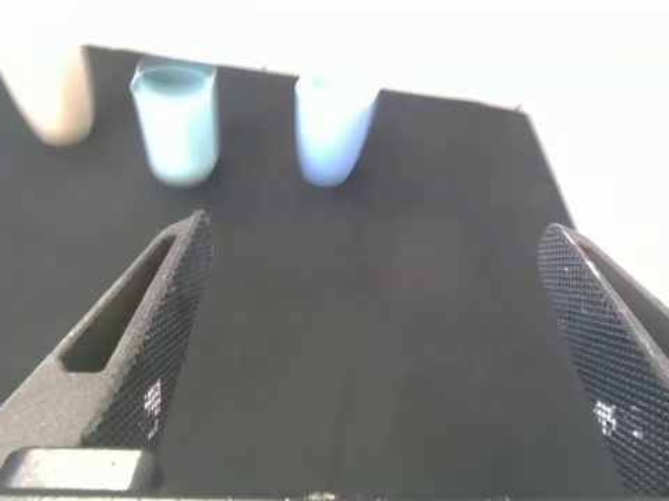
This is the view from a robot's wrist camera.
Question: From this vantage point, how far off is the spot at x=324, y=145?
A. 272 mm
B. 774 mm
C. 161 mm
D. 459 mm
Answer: D

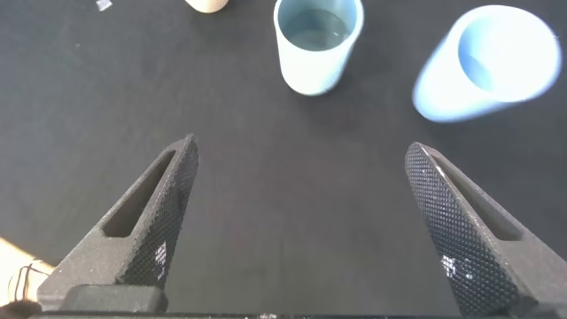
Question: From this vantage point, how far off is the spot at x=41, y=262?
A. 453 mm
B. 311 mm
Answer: B

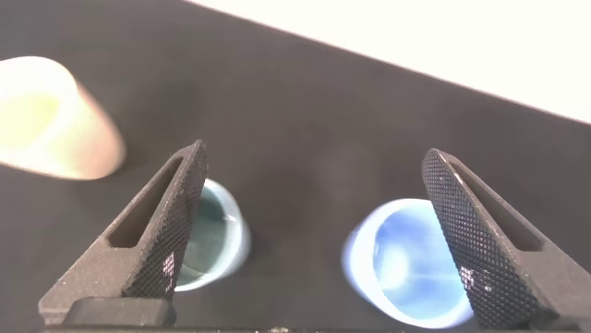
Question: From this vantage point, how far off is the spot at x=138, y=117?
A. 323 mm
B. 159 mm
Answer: A

